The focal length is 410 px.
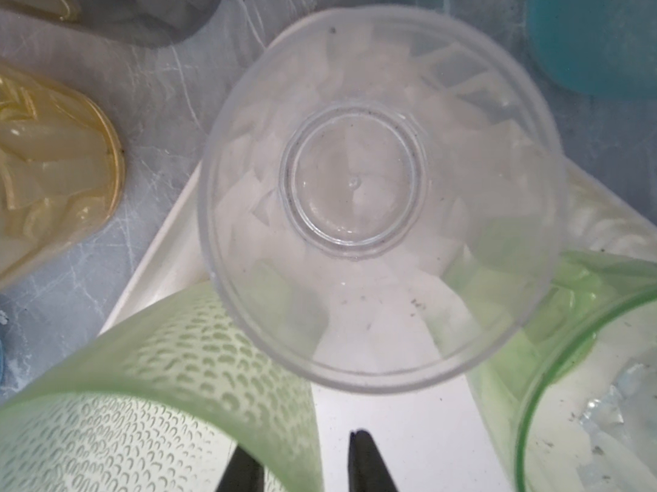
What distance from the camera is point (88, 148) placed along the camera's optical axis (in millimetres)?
128

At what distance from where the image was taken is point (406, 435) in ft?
0.602

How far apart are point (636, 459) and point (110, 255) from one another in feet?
0.646

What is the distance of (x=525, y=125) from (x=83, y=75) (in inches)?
6.12

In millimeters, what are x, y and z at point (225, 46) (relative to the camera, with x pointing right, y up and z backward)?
(-39, 71, -150)

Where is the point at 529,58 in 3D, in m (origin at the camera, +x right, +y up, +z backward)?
(0.076, 0.066, -0.153)

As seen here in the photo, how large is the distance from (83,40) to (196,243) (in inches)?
3.31

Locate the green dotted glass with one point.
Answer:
[97,466]

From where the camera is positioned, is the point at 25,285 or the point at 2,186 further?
the point at 25,285

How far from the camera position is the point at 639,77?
11.1 cm

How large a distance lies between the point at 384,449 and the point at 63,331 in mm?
146

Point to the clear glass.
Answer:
(373, 196)

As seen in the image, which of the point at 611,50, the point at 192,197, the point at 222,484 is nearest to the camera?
the point at 222,484

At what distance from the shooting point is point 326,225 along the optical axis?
0.160 meters

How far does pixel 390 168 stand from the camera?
0.155 metres

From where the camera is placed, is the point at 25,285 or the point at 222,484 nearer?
the point at 222,484

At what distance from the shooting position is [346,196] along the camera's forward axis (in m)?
0.158

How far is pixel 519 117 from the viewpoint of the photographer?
8.3cm

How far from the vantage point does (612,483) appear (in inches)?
5.22
